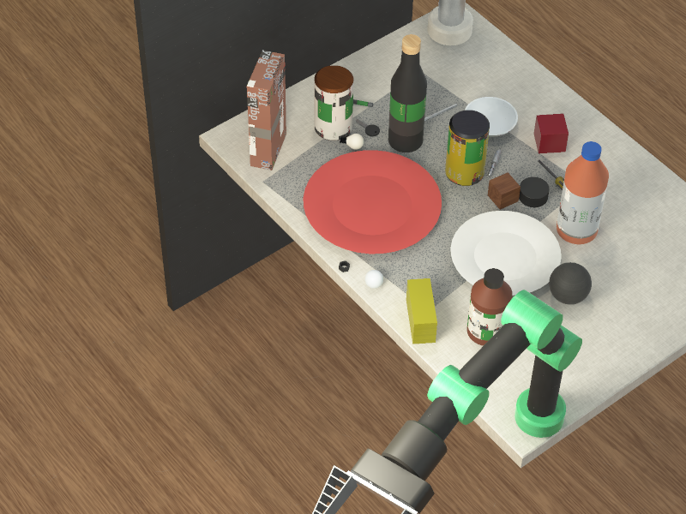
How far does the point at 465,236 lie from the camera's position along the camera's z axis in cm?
269.3

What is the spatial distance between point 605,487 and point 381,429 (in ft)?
1.45

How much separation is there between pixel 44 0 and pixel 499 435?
6.587 ft

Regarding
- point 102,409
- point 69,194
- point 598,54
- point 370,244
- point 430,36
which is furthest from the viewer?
point 598,54

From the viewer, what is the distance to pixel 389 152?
2828mm

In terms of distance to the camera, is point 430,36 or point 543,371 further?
point 430,36

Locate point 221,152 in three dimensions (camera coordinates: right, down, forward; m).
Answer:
(-0.207, -0.177, 2.822)

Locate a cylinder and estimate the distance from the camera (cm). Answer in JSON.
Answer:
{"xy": [533, 192], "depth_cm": 274.3}

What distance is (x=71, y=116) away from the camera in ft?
12.29

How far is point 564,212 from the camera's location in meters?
2.67

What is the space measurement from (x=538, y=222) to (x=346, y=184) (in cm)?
32.7

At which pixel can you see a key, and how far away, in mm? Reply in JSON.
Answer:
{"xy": [370, 128], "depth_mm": 2857}

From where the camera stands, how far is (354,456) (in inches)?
125.13

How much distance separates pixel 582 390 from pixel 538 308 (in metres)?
0.37

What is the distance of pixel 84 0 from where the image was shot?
3996 mm

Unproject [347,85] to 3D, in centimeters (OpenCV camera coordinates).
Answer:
(0.8, -28.6, 275.7)

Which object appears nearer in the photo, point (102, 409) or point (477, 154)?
point (477, 154)

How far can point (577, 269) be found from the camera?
8.475 ft

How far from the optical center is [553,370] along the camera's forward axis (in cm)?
235.2
